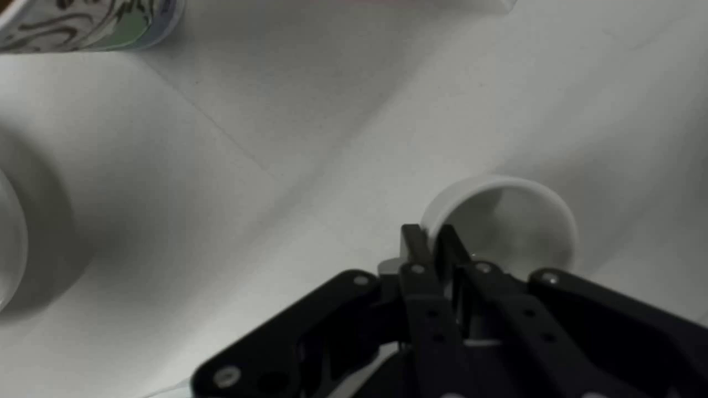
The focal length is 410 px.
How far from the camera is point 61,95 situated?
194 mm

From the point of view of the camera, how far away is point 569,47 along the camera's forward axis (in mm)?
208

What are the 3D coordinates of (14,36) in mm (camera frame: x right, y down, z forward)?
(-73, -35, 87)

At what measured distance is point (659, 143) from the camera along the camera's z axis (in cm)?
22.5

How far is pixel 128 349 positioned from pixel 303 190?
139mm

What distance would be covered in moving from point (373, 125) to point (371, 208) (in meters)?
0.04

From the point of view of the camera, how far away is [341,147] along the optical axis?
0.694 feet

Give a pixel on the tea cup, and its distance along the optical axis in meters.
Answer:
(514, 226), 0.223 meters

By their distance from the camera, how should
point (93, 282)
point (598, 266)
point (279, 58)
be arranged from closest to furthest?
point (279, 58) → point (93, 282) → point (598, 266)

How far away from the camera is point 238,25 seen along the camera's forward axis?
0.628ft

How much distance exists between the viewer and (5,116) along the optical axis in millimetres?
195

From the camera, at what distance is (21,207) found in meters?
0.19

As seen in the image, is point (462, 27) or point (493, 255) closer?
point (462, 27)

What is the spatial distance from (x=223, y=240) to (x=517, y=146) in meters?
0.17

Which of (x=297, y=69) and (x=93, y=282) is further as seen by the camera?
(x=93, y=282)

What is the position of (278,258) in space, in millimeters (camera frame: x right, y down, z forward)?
(-43, 32, 226)

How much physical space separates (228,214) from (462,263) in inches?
5.24

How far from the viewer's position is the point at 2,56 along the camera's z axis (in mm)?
188
